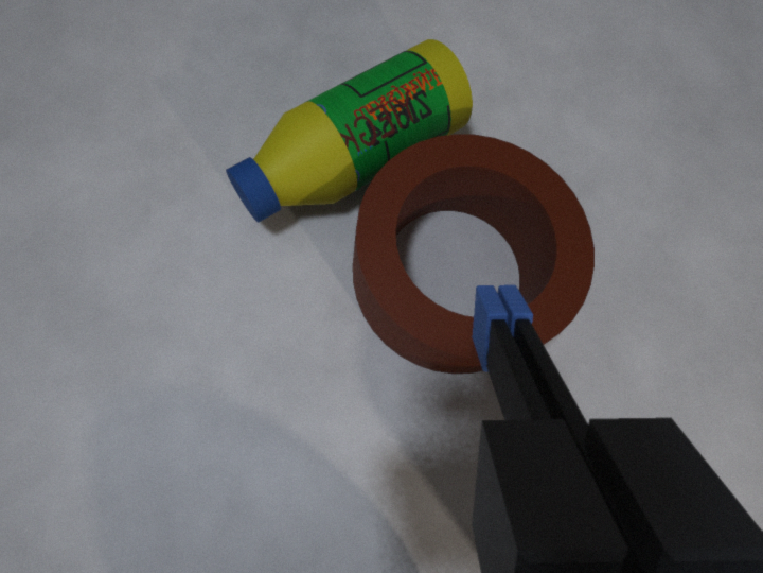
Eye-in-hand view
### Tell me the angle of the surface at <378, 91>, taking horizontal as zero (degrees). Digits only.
1

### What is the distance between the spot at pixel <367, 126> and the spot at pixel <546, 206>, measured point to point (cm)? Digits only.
9.5

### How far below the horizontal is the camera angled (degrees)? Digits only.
71

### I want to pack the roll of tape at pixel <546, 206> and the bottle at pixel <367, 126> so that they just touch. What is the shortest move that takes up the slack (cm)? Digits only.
0.6

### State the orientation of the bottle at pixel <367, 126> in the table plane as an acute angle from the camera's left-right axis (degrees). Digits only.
36

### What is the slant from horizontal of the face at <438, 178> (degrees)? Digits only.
90

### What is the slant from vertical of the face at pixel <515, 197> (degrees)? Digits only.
0

